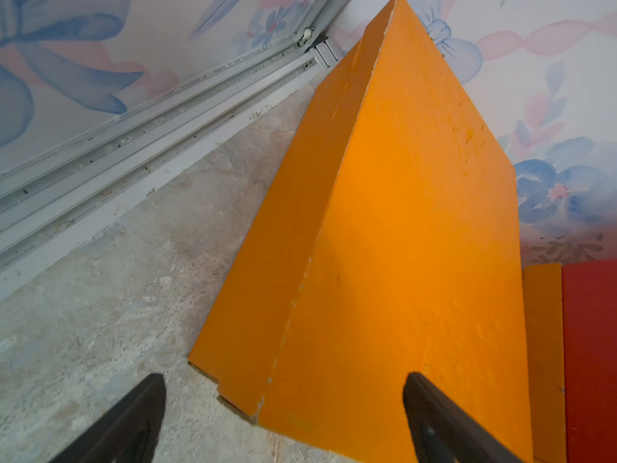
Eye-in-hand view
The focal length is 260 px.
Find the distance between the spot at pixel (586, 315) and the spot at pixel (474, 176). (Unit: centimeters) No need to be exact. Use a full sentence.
distance from the spot at pixel (586, 315) to the spot at pixel (474, 176) is roughly 22 cm

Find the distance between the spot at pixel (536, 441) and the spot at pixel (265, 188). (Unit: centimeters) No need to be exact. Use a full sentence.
distance from the spot at pixel (536, 441) to the spot at pixel (265, 188) is roughly 35 cm

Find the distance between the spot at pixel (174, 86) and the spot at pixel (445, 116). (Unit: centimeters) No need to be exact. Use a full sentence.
distance from the spot at pixel (174, 86) to the spot at pixel (445, 116) is roughly 27 cm

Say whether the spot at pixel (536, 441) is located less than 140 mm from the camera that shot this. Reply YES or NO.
NO.

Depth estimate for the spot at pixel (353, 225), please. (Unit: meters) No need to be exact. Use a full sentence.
The spot at pixel (353, 225) appears at a camera distance of 0.14 m.

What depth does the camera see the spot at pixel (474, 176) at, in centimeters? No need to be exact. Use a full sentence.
The spot at pixel (474, 176) sits 27 cm from the camera.

